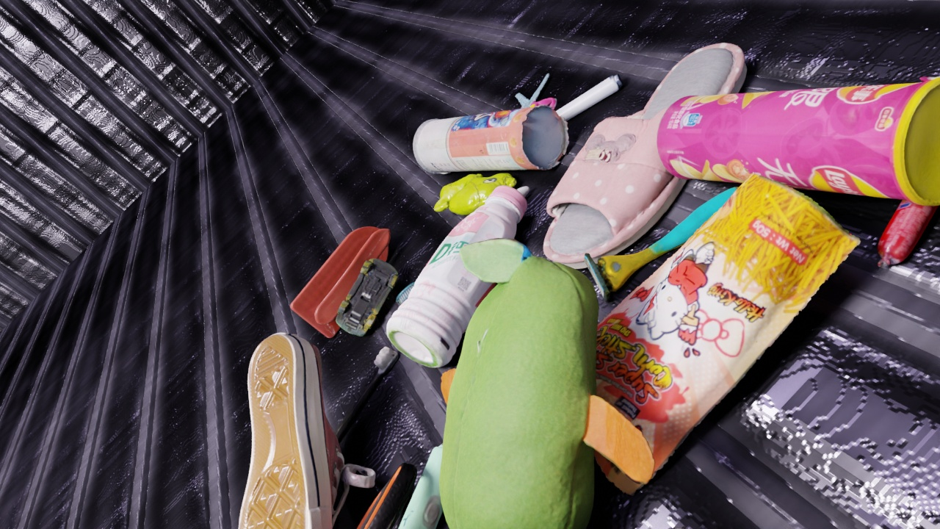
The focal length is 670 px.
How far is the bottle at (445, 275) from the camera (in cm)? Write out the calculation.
Edge pixels: (506, 186), (411, 360)
Physical span across the line of sight: about 19.3 cm
Span in the image = sqrt((506 - 411)^2 + (360 - 186)^2) = 198 px
Depth = focal length * physical span / span in the image = 670 * 19.3 / 198 = 65.3 cm
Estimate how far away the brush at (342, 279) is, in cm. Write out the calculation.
Edge pixels: (384, 228), (308, 324)
Physical span across the line of sight: about 14.7 cm
Span in the image = sqrt((384 - 308)^2 + (324 - 228)^2) = 122 px
Depth = focal length * physical span / span in the image = 670 * 14.7 / 122 = 80.7 cm
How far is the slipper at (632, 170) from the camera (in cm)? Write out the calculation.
Edge pixels: (724, 42), (573, 268)
Physical span across the line of sight: about 24.8 cm
Span in the image = sqrt((724 - 573)^2 + (268 - 42)^2) = 272 px
Depth = focal length * physical span / span in the image = 670 * 24.8 / 272 = 61.1 cm
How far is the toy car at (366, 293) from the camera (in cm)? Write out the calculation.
Edge pixels: (385, 261), (346, 332)
Physical span across the line of sight: about 9.2 cm
Span in the image = sqrt((385 - 346)^2 + (332 - 261)^2) = 81 px
Depth = focal length * physical span / span in the image = 670 * 9.2 / 81 = 76.1 cm
